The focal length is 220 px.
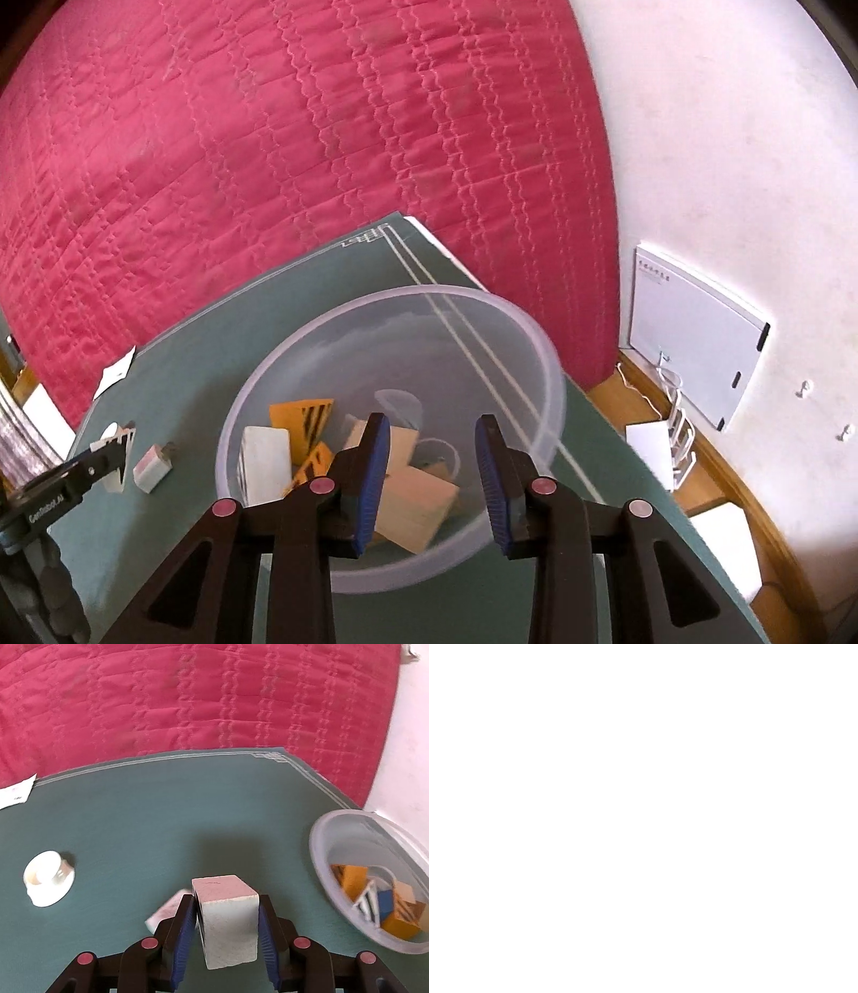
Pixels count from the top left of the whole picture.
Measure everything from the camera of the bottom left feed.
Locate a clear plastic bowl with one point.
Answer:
(320, 862)

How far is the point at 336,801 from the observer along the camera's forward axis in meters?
0.368

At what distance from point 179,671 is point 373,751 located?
72.3 cm

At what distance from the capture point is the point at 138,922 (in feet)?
0.557

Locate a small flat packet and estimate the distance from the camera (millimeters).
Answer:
(165, 910), 159 millimeters

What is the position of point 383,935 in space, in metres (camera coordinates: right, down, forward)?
(0.138, 0.092, 0.123)

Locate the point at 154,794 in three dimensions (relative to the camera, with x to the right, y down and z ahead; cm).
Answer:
(-9.5, -3.9, 34.4)

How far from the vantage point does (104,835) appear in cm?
25.8

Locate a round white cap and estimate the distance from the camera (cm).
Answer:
[48,877], 17.0 cm

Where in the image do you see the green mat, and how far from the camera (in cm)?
(117,823), 28.0 cm

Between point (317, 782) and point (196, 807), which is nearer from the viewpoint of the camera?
point (196, 807)

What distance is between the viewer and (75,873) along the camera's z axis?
205 millimetres

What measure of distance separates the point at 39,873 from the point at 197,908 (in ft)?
0.591

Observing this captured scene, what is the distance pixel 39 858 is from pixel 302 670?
652 mm

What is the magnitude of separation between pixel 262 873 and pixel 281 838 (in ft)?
0.220

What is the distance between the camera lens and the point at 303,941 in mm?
70

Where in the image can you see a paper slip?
(9, 795)

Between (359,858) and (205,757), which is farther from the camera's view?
(205,757)

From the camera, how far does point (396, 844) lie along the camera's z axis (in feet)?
0.867

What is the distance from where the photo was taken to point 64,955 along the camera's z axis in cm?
13.1

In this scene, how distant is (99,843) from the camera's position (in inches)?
9.71

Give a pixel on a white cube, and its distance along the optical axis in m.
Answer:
(226,924), 0.099 m
